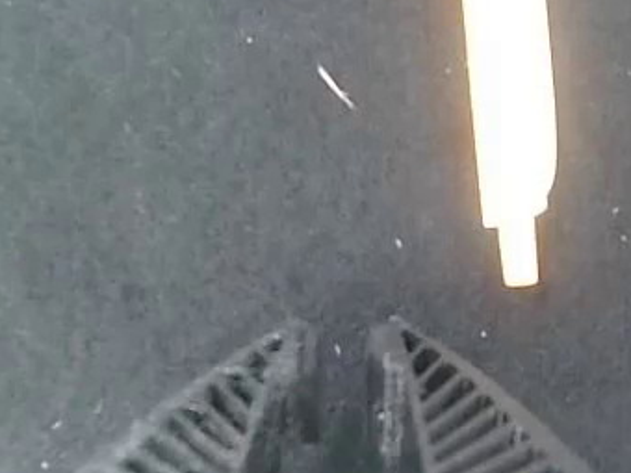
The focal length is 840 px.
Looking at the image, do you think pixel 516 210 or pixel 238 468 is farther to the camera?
pixel 516 210

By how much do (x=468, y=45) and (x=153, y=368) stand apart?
0.244 ft

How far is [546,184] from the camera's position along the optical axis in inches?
5.39

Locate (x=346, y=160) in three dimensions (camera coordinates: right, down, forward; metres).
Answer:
(0.005, -0.013, 0.143)

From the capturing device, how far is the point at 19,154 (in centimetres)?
14.2

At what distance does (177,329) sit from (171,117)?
0.035m

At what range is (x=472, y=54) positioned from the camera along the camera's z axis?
137mm

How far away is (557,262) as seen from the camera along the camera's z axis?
14.3cm

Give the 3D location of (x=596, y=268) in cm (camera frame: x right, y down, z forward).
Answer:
(4.9, 0.5, 14.3)

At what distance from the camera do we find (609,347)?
143mm

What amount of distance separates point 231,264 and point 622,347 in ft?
0.225

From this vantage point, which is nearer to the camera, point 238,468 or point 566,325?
point 238,468

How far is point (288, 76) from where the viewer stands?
143 millimetres

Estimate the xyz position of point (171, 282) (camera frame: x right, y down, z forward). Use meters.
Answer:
(-0.024, 0.008, 0.141)

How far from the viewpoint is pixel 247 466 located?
102 mm

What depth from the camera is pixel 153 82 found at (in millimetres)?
143

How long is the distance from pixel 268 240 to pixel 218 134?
2.0 centimetres

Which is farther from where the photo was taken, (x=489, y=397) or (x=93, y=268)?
(x=93, y=268)

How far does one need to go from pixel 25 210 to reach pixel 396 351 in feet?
0.216

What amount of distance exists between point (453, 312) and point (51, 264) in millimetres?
67

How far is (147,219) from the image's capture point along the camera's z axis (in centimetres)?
14.2
